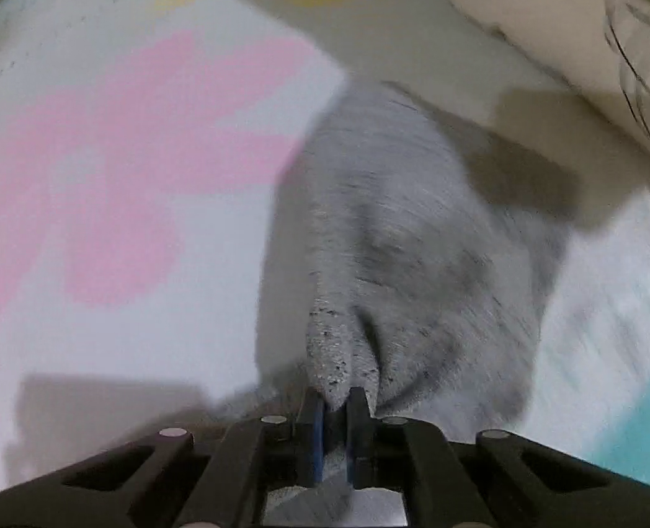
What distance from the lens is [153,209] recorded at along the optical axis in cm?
21.9

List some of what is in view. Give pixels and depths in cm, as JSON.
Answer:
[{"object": "grey pants", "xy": [396, 234], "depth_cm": 16.7}, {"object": "sheet", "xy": [86, 197], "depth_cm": 23.2}]

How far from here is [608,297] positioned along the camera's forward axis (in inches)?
6.45

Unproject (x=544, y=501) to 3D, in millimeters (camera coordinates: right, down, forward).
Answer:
(34, 36, 58)

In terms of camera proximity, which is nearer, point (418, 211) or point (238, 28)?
point (418, 211)

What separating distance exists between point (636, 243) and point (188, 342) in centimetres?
19.9

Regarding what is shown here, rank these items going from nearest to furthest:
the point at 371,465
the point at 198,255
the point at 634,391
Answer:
1. the point at 371,465
2. the point at 634,391
3. the point at 198,255

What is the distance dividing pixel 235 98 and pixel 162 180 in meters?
0.060

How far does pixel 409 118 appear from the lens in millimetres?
207

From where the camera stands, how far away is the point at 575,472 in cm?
6.9

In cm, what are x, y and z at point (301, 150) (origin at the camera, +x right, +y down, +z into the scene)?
(-1.1, -5.4, 21.7)

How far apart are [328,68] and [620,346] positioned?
19.9 cm

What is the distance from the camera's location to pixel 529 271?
0.568 ft

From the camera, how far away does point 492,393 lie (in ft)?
0.488

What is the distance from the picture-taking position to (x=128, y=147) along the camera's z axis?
0.241 meters

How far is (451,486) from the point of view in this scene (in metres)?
0.067

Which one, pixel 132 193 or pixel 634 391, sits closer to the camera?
pixel 634 391

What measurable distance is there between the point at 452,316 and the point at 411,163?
0.221 ft
